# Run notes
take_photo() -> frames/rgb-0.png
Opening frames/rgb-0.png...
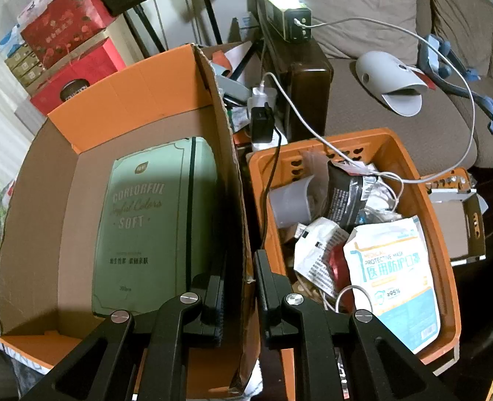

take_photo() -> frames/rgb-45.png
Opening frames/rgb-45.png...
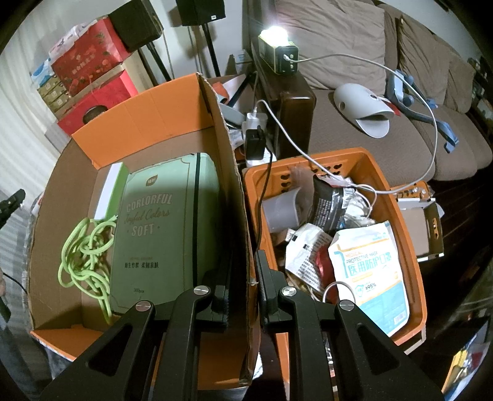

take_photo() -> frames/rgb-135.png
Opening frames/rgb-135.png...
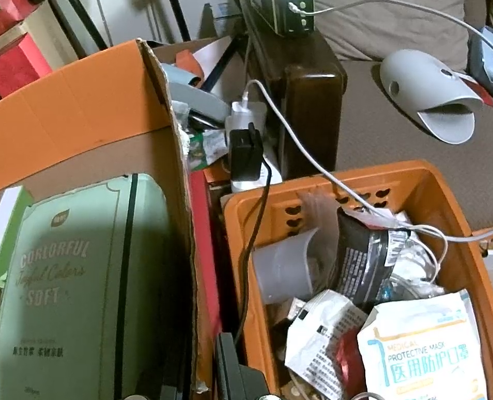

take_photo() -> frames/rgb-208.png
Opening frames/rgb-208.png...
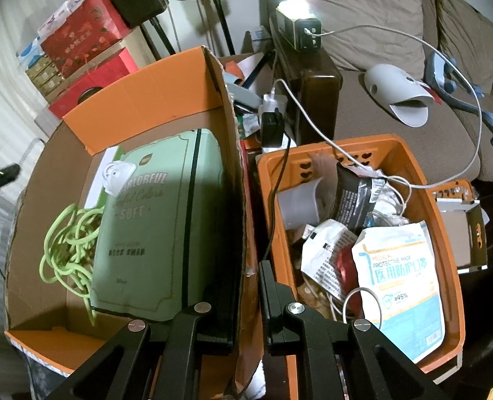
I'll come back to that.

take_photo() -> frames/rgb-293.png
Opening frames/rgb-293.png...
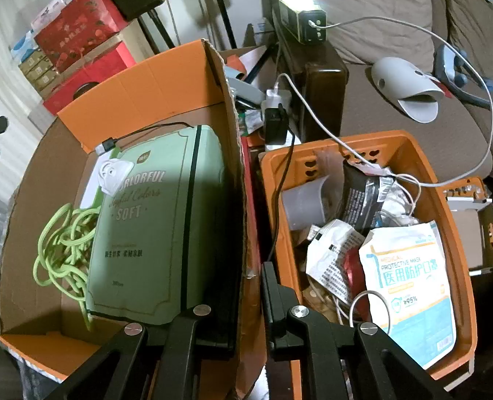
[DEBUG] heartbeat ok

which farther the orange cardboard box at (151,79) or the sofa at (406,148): The sofa.
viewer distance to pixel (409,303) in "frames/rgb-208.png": 169 mm.
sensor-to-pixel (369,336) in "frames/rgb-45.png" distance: 46 mm.
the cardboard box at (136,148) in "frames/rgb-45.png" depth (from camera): 270 mm.
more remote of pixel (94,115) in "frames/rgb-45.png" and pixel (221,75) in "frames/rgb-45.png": Pixel (221,75) in "frames/rgb-45.png".
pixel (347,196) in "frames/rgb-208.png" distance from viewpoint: 230 mm.
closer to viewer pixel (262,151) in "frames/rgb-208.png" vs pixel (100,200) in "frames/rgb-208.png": Pixel (100,200) in "frames/rgb-208.png".
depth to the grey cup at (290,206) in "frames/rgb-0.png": 284 mm.
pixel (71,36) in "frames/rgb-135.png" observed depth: 761 mm.
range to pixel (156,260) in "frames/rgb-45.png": 106 mm.
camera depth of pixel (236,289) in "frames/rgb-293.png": 91 mm.
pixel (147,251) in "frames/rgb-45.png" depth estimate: 109 mm.
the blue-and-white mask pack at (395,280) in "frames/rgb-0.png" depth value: 207 mm.
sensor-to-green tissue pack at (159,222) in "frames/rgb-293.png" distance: 108 mm.
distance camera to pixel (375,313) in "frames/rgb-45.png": 173 mm.
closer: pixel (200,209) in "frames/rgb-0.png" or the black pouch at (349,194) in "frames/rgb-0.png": Pixel (200,209) in "frames/rgb-0.png".
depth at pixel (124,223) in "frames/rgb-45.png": 124 mm.
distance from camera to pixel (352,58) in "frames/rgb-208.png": 532 mm.
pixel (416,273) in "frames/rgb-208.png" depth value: 187 mm.
